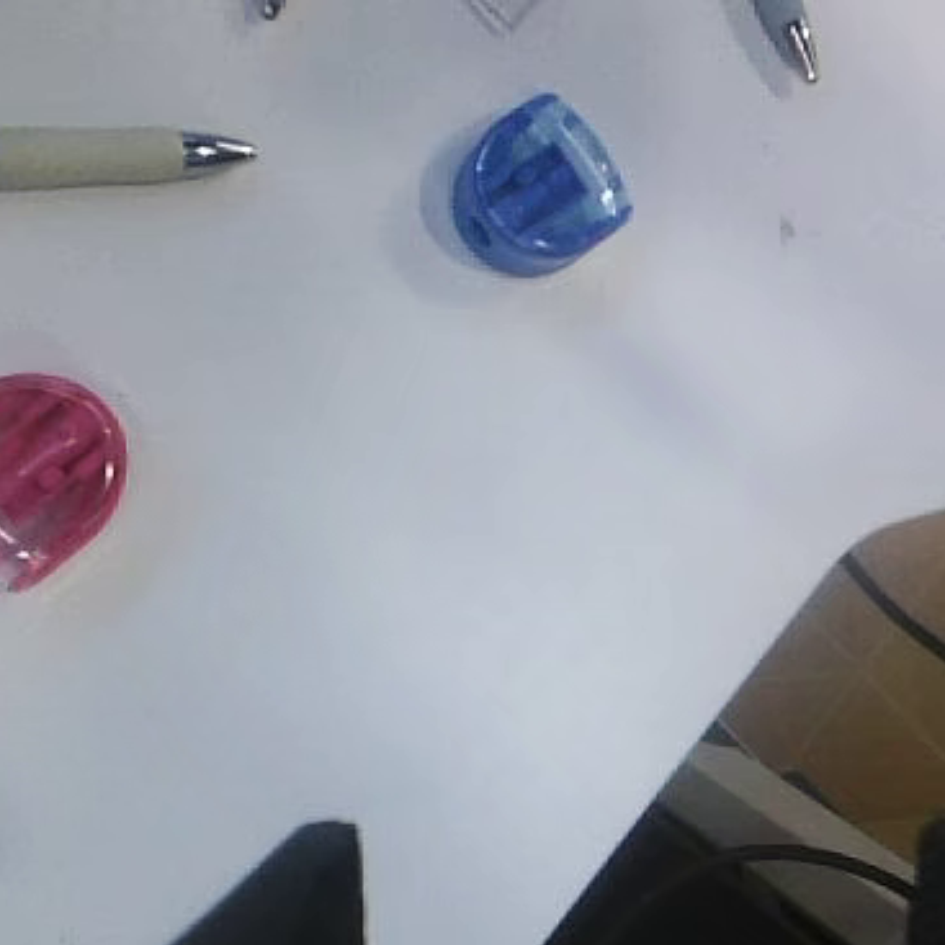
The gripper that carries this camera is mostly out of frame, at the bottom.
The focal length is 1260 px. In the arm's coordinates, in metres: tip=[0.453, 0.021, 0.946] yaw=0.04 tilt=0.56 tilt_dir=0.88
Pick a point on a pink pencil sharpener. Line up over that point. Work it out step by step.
Pink pencil sharpener: at (11, 475)
Going straight down, the gripper lands at: (319, 742)
Error right in the picture ≈ -0.063 m
Error up in the picture ≈ 0.056 m
Picture right, in the arm's axes = (cos(yaw), sin(yaw)) = (cos(0.04), sin(0.04)) = (0.999, 0.040)
Picture up, in the arm's axes = (-sin(yaw), cos(yaw)) = (-0.040, 0.999)
Move = error right × picture right + error up × picture up = -0.063 × (0.999, 0.040) + 0.056 × (-0.040, 0.999) = (-0.065, 0.053) m
Goal = tip + move = (0.453, 0.021) + (-0.065, 0.053) = (0.388, 0.074) m
Length of the move = √((-0.065)² + 0.053²) = 0.084 m
Lined up before moving (within 0.02 m)? 0.084 ≥ 0.02, so no
